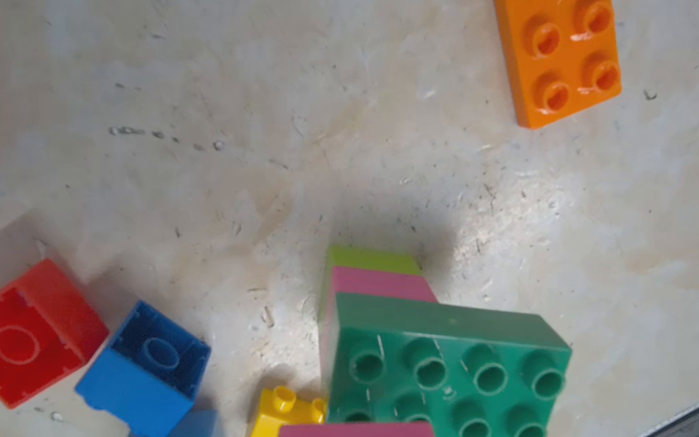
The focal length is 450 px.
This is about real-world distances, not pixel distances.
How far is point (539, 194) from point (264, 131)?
0.10m

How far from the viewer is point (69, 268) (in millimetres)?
153

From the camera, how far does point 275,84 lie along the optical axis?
5.66 inches

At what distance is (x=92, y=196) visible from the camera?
0.482 feet

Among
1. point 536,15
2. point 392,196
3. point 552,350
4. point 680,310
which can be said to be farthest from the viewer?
point 680,310

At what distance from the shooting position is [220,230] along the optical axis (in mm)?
155

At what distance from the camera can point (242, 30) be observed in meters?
0.14

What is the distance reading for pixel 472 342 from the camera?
0.11 m

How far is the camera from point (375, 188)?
15.6 centimetres

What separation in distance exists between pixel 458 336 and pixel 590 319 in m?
0.10

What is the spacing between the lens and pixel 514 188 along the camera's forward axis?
162 millimetres

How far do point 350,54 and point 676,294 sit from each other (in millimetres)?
156

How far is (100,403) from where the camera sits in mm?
137

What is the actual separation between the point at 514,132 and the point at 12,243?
0.17 m

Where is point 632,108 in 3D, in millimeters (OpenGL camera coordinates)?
(96, 35, -158)

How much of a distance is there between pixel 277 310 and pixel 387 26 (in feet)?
0.32

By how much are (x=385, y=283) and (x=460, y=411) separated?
40 millimetres

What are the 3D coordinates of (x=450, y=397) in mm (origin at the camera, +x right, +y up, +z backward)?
(27, -44, -116)

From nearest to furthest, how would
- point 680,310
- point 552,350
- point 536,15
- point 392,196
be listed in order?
1. point 552,350
2. point 536,15
3. point 392,196
4. point 680,310

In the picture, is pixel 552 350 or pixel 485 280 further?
pixel 485 280

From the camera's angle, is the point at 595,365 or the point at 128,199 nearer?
the point at 128,199

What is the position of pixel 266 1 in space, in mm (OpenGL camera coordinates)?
(-24, 59, -137)

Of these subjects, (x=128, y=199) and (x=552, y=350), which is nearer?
(x=552, y=350)
